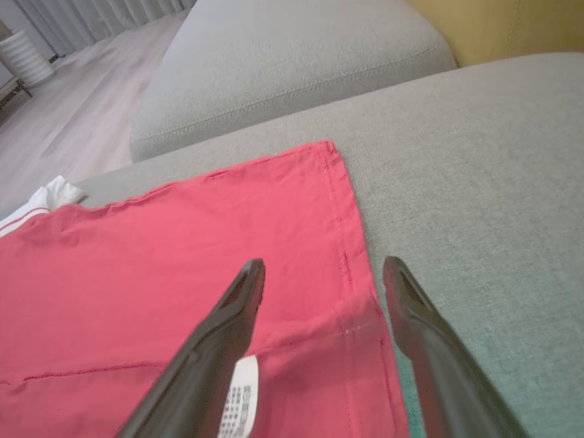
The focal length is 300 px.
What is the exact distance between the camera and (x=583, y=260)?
0.13 metres

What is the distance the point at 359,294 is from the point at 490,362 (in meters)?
0.06

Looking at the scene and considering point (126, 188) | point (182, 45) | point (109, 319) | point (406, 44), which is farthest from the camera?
point (182, 45)

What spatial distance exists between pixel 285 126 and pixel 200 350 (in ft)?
0.89

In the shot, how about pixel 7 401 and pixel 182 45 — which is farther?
pixel 182 45

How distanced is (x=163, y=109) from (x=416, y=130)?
0.41m

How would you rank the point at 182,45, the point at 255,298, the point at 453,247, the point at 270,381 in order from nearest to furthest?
1. the point at 255,298
2. the point at 270,381
3. the point at 453,247
4. the point at 182,45

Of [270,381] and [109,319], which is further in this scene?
[109,319]

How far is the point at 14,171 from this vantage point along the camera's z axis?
1.54 meters

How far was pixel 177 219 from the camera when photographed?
233mm

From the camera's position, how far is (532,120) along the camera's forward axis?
0.21 meters

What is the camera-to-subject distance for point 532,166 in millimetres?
180

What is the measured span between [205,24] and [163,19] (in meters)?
2.84

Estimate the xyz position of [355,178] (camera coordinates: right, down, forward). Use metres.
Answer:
(0.046, -0.029, 0.215)

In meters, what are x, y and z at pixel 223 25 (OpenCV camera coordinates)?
(-0.140, -0.400, 0.660)

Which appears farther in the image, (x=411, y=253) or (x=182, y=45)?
(x=182, y=45)

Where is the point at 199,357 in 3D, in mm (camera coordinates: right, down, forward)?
(-21, 32, 69)

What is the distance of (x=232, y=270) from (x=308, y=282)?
4.9cm

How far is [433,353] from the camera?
66mm

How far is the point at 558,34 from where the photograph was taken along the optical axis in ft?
1.15

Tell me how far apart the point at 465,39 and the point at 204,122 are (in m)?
0.41

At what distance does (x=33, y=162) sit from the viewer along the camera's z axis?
154.5 centimetres

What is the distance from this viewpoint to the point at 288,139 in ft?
0.94
